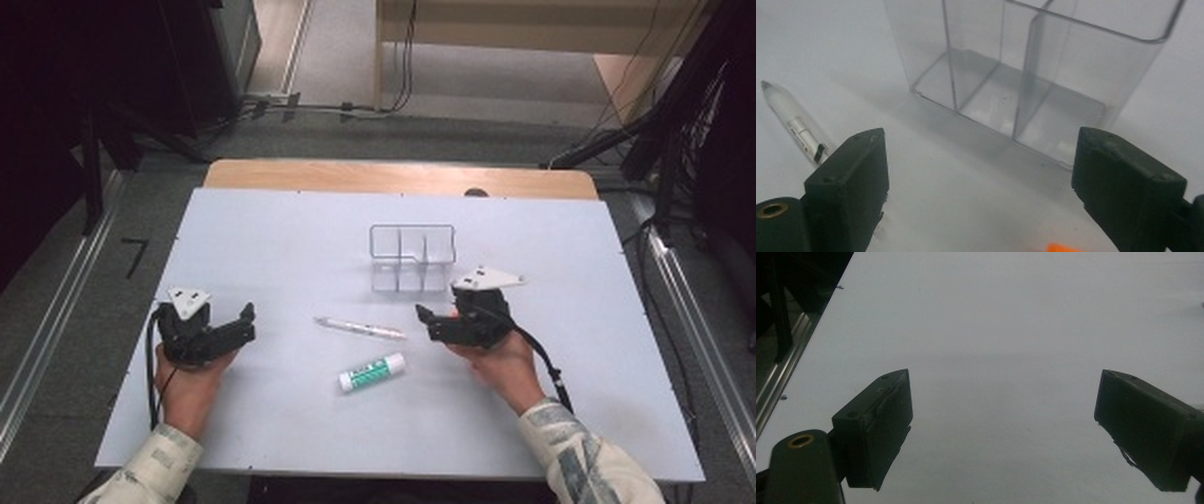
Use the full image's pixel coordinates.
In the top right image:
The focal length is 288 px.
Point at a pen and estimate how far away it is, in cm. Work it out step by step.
Location: (792, 123)
Endpoints: (785, 127), (805, 112)
Apparent span = √((805 − 785)² + (127 − 112)²) = 25 px
Physical span ≈ 1.6 cm
Depth = focal length × physical span ÷ apparent span = 288 × 1.6 ÷ 25 = 18.4 cm
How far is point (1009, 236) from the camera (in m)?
0.14
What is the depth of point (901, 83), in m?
0.21
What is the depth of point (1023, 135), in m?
0.17
